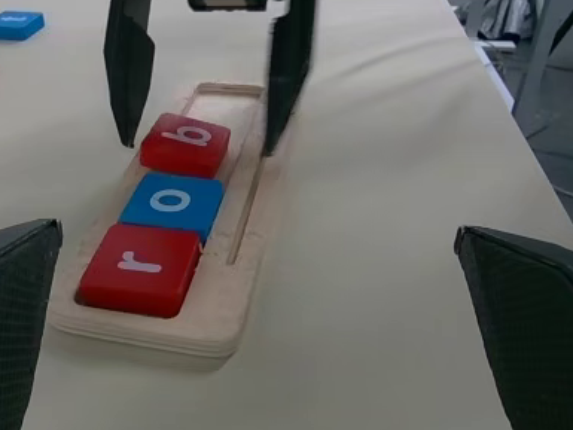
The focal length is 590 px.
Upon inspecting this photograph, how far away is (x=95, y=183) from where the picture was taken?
25.7 centimetres

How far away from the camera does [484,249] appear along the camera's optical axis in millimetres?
99

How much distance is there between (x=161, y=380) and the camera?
0.18 meters

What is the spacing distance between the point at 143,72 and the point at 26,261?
0.635 ft

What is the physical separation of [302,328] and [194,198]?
0.228 ft

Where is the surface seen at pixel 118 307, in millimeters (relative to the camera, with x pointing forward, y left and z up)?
(191, 56, -31)

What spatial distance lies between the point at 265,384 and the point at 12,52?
1.073ft

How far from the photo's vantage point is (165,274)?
0.643 ft

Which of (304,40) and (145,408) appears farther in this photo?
(304,40)

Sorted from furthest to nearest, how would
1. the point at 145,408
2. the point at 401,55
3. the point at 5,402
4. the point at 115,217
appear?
the point at 401,55 > the point at 115,217 > the point at 145,408 > the point at 5,402

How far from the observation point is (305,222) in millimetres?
243

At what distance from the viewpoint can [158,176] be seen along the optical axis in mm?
244

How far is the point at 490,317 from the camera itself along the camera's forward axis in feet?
0.32

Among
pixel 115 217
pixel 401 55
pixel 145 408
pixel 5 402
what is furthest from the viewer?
pixel 401 55

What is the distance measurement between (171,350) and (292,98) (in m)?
0.11

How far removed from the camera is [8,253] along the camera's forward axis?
75 mm

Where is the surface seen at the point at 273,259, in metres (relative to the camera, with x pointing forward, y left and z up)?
(0.223, 0.005, -0.017)

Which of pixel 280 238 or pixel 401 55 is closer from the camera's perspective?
pixel 280 238

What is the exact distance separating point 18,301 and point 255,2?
0.20m

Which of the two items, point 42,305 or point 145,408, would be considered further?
point 145,408

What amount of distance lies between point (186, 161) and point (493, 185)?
0.456 ft

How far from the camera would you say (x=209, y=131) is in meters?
0.27

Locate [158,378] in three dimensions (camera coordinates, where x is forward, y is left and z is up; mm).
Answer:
(178, 39, -50)
